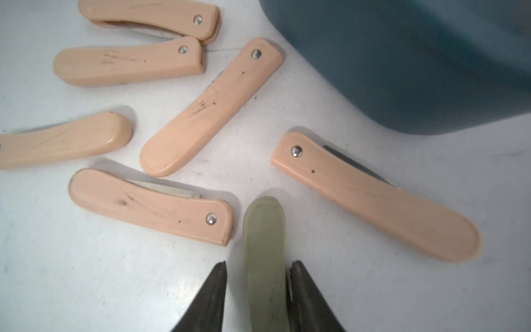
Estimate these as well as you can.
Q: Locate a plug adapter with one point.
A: This photo doesn't show any plug adapter.
